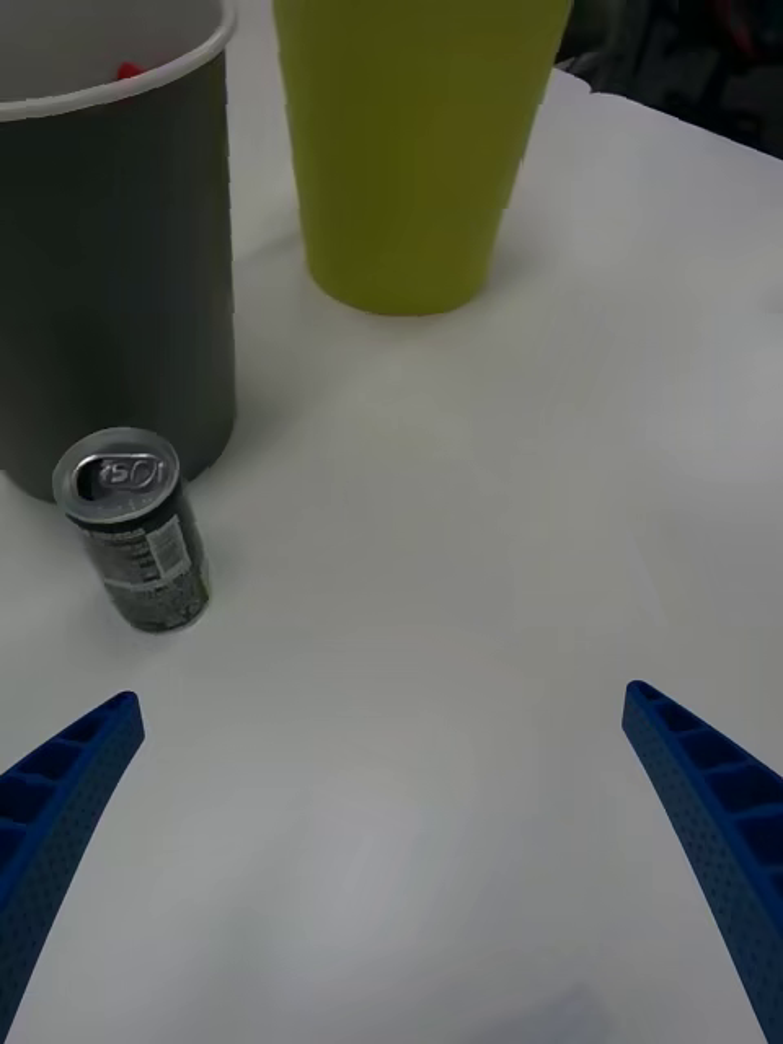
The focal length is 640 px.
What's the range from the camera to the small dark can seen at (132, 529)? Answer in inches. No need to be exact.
About 11 inches from the camera.
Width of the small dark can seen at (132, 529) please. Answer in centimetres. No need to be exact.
It measures about 5 centimetres.
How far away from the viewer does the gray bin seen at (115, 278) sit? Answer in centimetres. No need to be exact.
Maybe 27 centimetres.
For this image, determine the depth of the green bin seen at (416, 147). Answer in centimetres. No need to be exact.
I'd say 40 centimetres.
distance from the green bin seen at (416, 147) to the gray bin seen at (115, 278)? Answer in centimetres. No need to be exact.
Roughly 23 centimetres.
